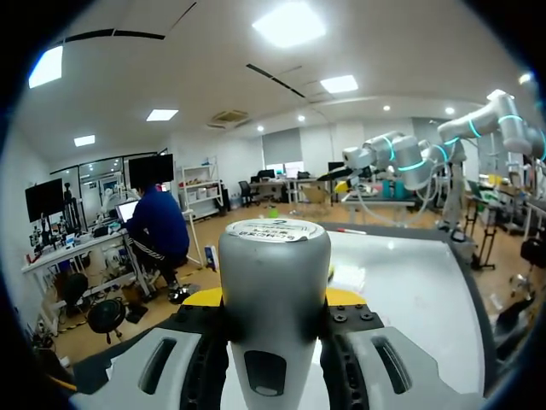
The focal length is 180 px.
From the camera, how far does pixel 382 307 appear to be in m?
0.29

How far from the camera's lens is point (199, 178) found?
469.1 centimetres

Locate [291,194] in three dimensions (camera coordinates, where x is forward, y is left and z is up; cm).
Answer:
(541.2, -41.6, 51.7)

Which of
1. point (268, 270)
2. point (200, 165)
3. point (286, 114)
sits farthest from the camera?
point (200, 165)

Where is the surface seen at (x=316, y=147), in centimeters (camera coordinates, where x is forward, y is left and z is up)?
(518.0, -117.4, 195.4)

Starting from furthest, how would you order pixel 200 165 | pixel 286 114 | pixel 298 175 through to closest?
pixel 298 175
pixel 200 165
pixel 286 114

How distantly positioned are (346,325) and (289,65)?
2.91 m

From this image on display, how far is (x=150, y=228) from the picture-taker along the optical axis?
1.19m

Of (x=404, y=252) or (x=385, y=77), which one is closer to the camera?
(x=404, y=252)

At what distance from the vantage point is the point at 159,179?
6.126ft

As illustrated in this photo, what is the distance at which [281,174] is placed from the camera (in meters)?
5.91

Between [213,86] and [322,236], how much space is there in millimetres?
3251

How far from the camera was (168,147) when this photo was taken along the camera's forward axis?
416.7 cm

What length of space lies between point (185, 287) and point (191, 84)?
9.336ft

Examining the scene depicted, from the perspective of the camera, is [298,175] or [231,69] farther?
[298,175]

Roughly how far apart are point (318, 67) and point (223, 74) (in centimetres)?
142.1

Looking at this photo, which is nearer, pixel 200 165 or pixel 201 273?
pixel 201 273

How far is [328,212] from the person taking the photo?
428.4 centimetres

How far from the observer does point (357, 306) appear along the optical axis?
2.98 inches

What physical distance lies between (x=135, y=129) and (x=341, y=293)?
4.92m

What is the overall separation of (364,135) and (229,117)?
3678 mm

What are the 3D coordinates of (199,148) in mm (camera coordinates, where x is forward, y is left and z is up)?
(4605, 2239, 1812)

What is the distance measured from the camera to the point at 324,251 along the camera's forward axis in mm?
74
